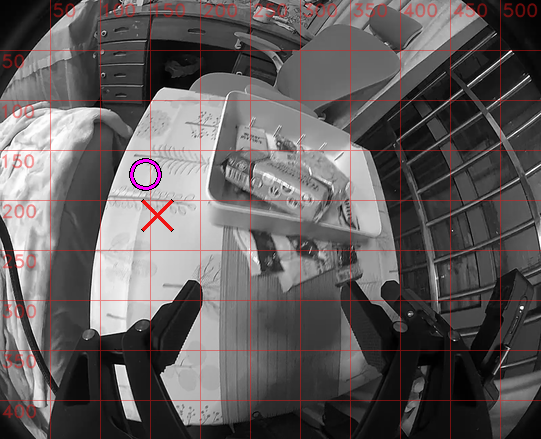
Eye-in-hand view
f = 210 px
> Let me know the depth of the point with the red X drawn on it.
292 mm
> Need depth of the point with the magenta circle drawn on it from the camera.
301 mm
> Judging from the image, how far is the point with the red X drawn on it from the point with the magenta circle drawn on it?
81 mm
